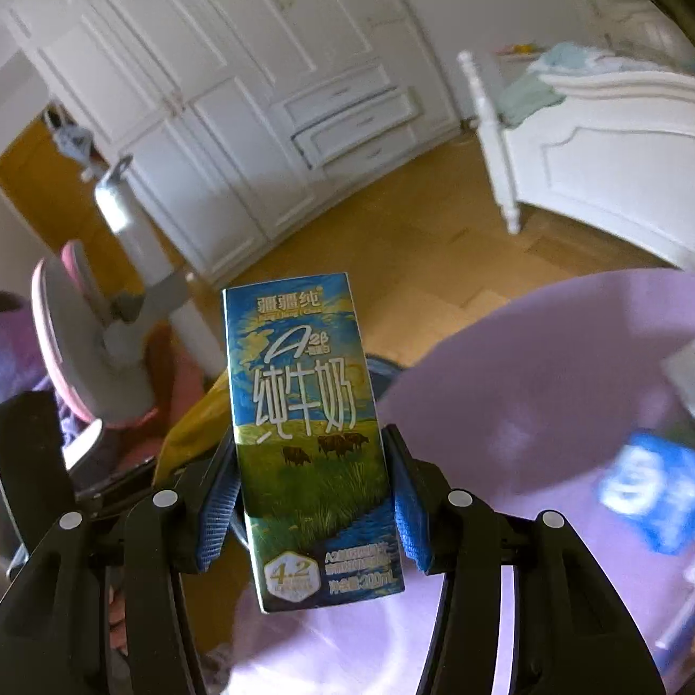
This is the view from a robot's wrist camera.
1. Moving the purple cloth near x=547, y=375 away from the photo's centre by pushing: which side is the pusher on, right or left?
left
2. Cutting the print down the middle and keeping only the left piece, would you still have most of the purple cloth near x=547, y=375?
no
